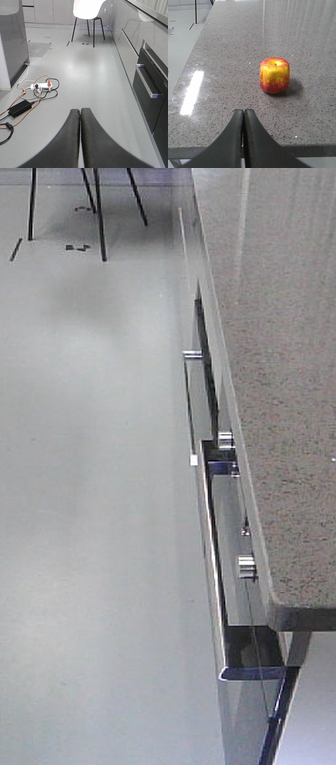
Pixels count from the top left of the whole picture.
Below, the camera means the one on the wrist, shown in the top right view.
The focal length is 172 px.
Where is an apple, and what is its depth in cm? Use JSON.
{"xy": [274, 75], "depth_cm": 34.0}
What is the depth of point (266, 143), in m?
0.076
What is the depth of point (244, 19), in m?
0.753
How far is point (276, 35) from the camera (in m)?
0.616
